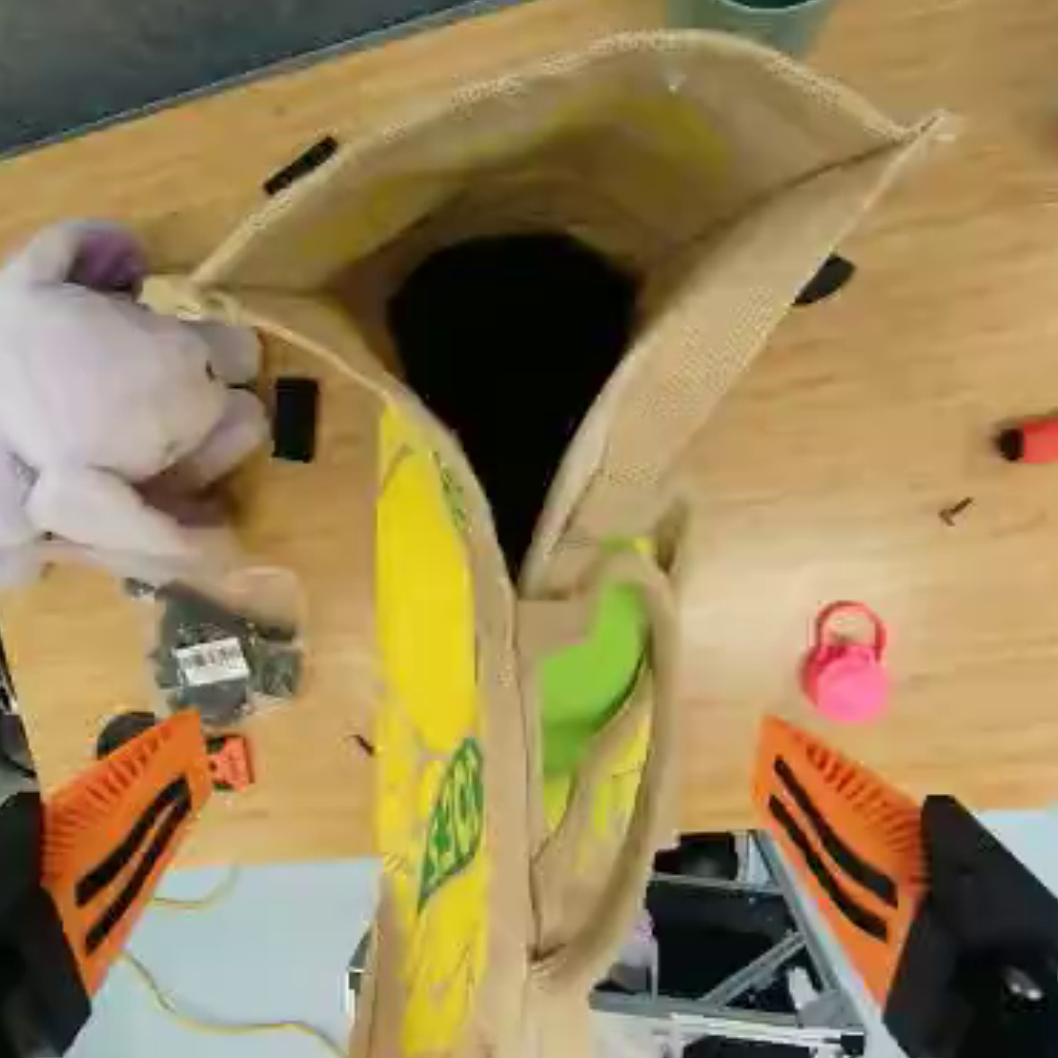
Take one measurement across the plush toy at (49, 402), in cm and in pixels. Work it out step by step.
Real size ≈ 22.0 cm
Endpoints: (38, 234), (60, 557)
Size in the image = sqrt((60 - 38)^2 + (557 - 234)^2) = 324 px
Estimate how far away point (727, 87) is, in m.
0.186
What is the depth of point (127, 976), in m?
1.530
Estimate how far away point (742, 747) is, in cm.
52.5
